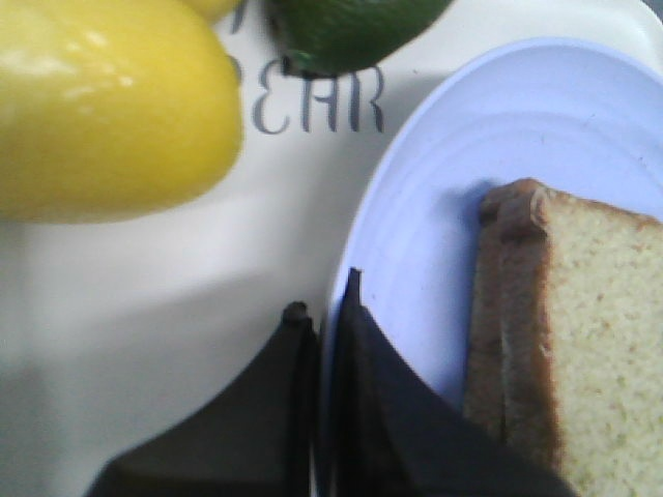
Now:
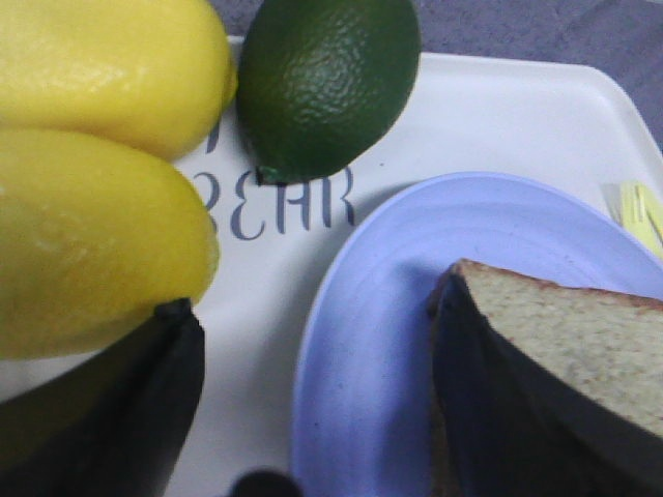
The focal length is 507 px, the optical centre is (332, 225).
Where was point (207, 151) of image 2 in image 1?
[232, 32]
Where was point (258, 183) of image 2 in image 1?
[284, 74]
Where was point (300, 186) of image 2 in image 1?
[329, 83]
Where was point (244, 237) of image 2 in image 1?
[267, 131]
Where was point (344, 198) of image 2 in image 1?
[374, 102]
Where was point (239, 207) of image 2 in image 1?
[263, 98]
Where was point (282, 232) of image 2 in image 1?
[306, 130]
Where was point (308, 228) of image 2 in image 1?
[334, 129]
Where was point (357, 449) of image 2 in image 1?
hidden
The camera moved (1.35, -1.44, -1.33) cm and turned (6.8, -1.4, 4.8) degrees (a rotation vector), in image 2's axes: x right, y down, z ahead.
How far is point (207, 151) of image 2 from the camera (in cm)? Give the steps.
Same point in image 1: (232, 32)
Lens distortion: small
Without the rotation = (232, 32) rotated by (-6.8, 1.4, -4.8) degrees = (235, 107)
Parallax in y = 107 - 151 = -44 px
Pixels from centre = 107 - 225 = -118 px
Depth = (focal length · move down - pixels from centre · move ahead) / parallax = (507 · (-1.44) - (-118) · (-1.33)) / (-44) = (-730.08 - 156.94) / (-44) = -887.02 / (-44) = 20.2 cm
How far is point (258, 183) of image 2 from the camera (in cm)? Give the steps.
Same point in image 1: (284, 74)
Lens distortion: small
Without the rotation = (284, 74) rotated by (-6.8, 1.4, -4.8) degrees = (288, 142)
Parallax in y = 142 - 183 = -41 px
Pixels from centre = 142 - 225 = -83 px
Depth = (focal length · move down - pixels from centre · move ahead) / parallax = (507 · (-1.44) - (-83) · (-1.33)) / (-41) = (-730.08 - 110.39) / (-41) = -840.47 / (-41) = 20.5 cm
